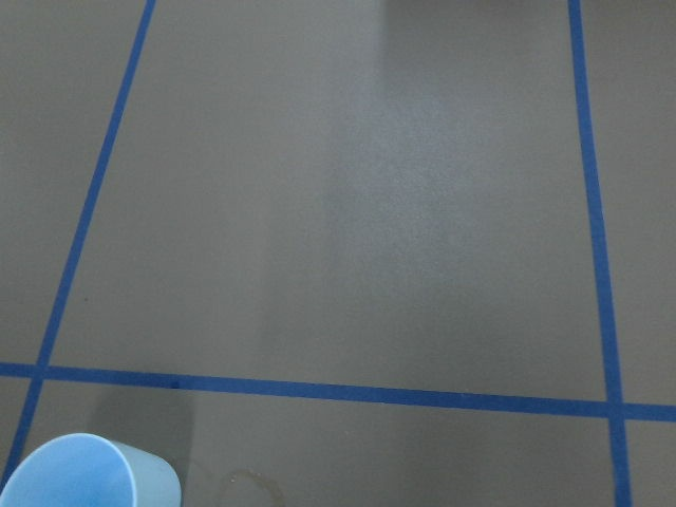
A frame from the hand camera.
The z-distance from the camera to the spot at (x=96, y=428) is 0.339 metres.
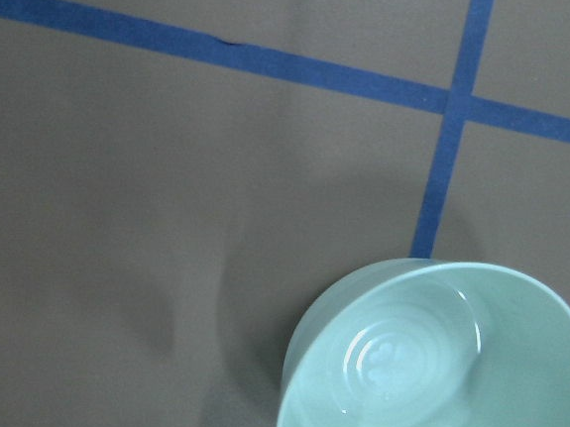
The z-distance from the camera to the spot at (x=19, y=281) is 0.173 metres.
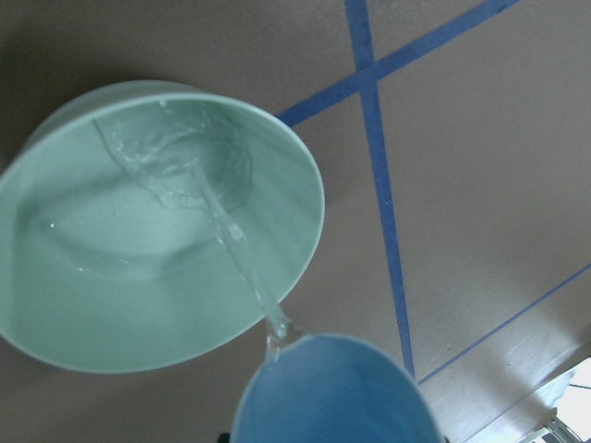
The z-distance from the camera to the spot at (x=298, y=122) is 0.194 metres.
